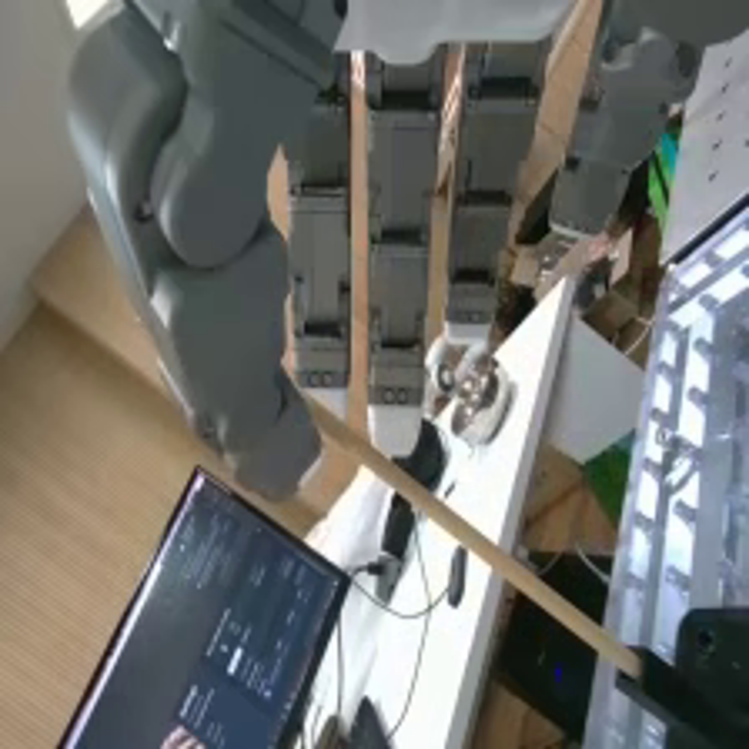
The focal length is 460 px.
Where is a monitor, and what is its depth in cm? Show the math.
Position in the image: (222, 640)
Edges: (127, 606), (304, 693)
Apparent size = sqrt((304 - 127)^2 + (693 - 606)^2) = 197 px
Real size ≈ 32.8 cm
Depth = focal length * real size / apparent size = 460 * 32.8 / 197 = 76.6 cm
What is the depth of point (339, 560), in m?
0.87
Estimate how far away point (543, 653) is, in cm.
82.0
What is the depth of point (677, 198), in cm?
34.6
